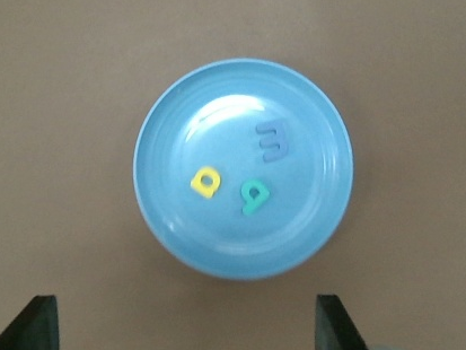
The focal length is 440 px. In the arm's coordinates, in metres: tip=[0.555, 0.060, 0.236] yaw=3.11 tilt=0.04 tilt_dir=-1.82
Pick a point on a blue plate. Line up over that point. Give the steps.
Blue plate: pixel (243, 151)
Spot straight below the gripper: (203, 193)
Gap right in the image ≈ 0.038 m
Gap up in the image ≈ 0.037 m
Image right, in the arm's axes = (cos(yaw), sin(yaw)) = (cos(3.11), sin(3.11)) = (-1.000, 0.032)
Image up, in the arm's axes = (-sin(yaw), cos(yaw)) = (-0.032, -1.000)
Move = gap right × image right + gap up × image up = 0.038 × (-1.000, 0.032) + 0.037 × (-0.032, -1.000) = (-0.039, -0.036) m
Target = tip + move = (0.555, 0.060) + (-0.039, -0.036) = (0.516, 0.024) m
Length of the move = √((-0.039)² + (-0.036)²) = 0.053 m
Lined up to begin with (within 0.02 m)? 0.053 ≥ 0.02, so no
